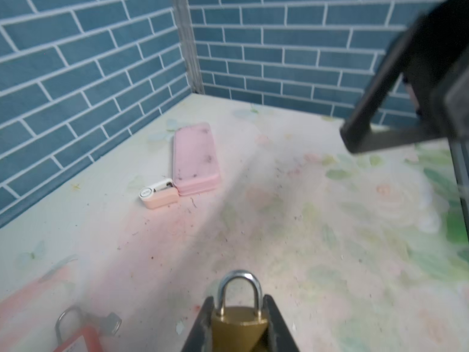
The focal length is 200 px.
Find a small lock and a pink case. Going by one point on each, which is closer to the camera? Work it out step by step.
Small lock: pixel (239, 324), depth ≈ 7.2 cm
Pink case: pixel (195, 163), depth ≈ 40.5 cm
Comparison: 7.2 < 40.5
Answer: small lock
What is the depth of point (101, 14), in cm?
45.2
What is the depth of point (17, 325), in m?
0.27
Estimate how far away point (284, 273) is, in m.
0.28
